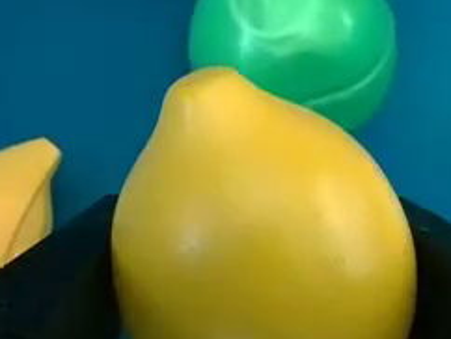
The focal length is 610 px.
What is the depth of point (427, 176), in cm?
12.7
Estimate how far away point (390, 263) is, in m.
0.076
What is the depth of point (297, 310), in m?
0.071
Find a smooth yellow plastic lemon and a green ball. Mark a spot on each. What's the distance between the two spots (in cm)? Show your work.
Smooth yellow plastic lemon: at (265, 271), depth ≈ 7.1 cm
Green ball: at (291, 25), depth ≈ 13.1 cm
Difference in the image plane ≈ 4.0 cm
Depth difference = 13.1 - 7.1 = 6.0 cm
Total distance = sqrt(difference in the image plane^2 + depth difference^2) = sqrt(4.0^2 + 6.0^2) = 7.2 cm
